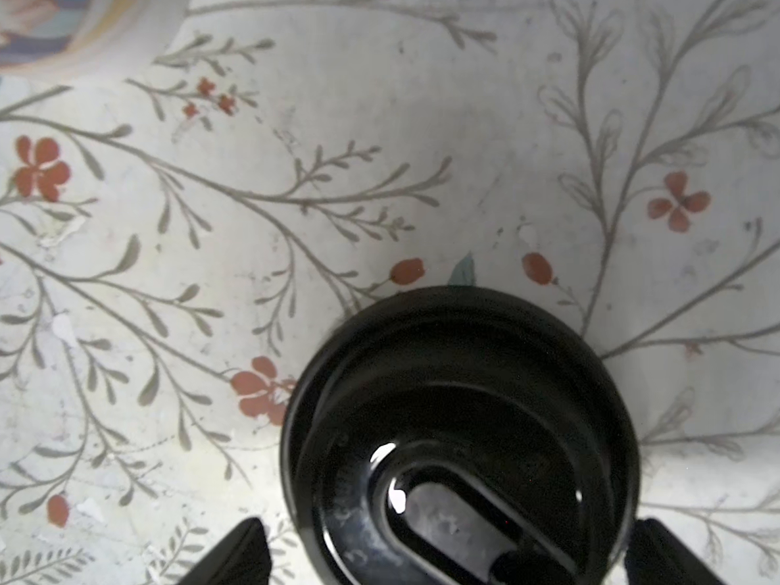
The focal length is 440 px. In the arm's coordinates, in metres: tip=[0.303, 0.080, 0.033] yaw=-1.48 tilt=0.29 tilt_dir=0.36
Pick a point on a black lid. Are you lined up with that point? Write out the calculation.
Black lid: pixel (458, 442)
Going straight down, the gripper lands at: (458, 537)
Gap right in the picture ≈ 0.000 m
Gap up in the picture ≈ 0.021 m
Picture right, in the arm's axes = (cos(yaw), sin(yaw)) = (cos(-1.48), sin(-1.48)) = (0.091, -0.996)
Picture up, in the arm's axes = (-sin(yaw), cos(yaw)) = (0.996, 0.091)
Move = gap right * picture right + gap up * picture up = 0.000 * (0.091, -0.996) + 0.021 * (0.996, 0.091) = (0.021, 0.002) m
Target = tip + move = (0.303, 0.080) + (0.021, 0.002) = (0.324, 0.082) m
Distance to move = sqrt(0.021^2 + 0.002^2) = 0.021 m
Lined up (within 0.02 m)? 0.021 >= 0.02, so no
